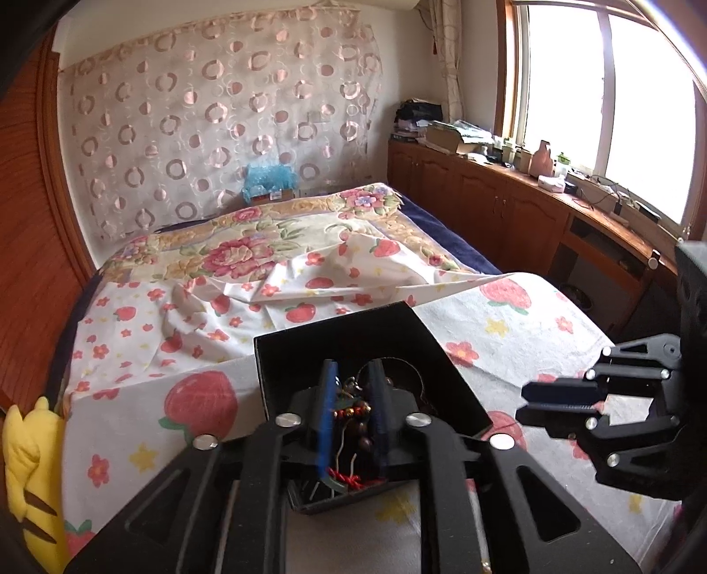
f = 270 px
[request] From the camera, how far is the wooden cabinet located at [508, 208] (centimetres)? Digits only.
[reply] 118.9
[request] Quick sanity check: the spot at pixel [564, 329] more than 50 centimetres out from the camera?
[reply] No.
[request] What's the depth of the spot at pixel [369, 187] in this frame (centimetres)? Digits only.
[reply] 130.3
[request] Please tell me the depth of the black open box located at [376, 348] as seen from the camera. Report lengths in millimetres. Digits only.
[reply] 231
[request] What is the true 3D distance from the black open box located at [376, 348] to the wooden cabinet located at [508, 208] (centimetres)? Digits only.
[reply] 134.7
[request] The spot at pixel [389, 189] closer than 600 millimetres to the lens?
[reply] No.
